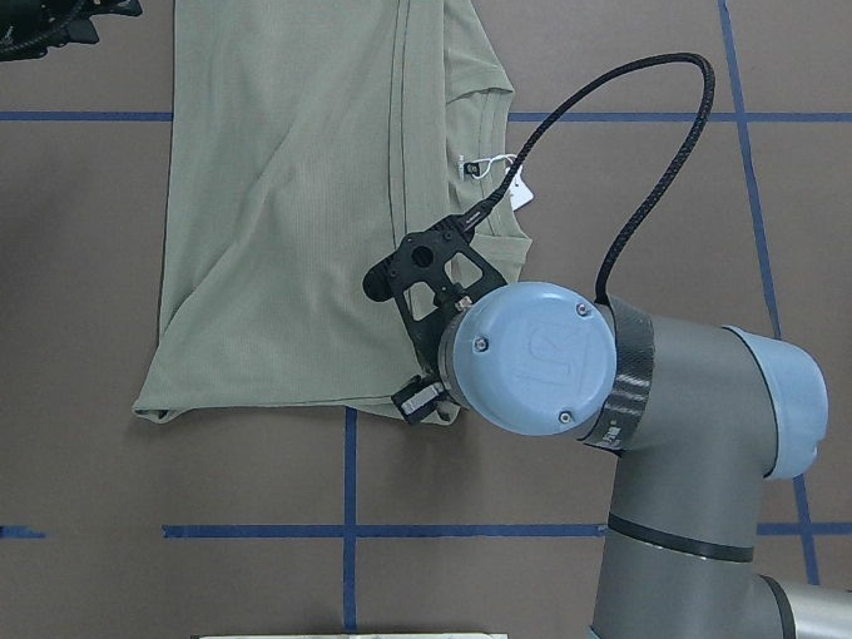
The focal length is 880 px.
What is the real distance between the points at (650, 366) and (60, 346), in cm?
56.8
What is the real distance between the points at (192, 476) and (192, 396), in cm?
7.0
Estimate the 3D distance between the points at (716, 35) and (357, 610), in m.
0.68
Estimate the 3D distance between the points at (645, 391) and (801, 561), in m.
0.43
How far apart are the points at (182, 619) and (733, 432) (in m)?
0.50
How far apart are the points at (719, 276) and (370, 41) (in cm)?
42.2
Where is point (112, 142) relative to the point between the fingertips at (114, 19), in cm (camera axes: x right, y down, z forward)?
-3.6, 9.8, 11.4
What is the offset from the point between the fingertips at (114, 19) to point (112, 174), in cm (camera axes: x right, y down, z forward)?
-3.1, 13.2, 9.7
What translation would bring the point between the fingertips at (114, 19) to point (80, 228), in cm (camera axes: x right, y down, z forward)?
-5.6, 18.6, 7.7
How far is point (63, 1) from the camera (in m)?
0.67
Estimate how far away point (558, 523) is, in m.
0.76
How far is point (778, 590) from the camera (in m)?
0.46
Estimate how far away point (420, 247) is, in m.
0.60
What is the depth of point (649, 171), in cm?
88.5
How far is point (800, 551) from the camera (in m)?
0.76
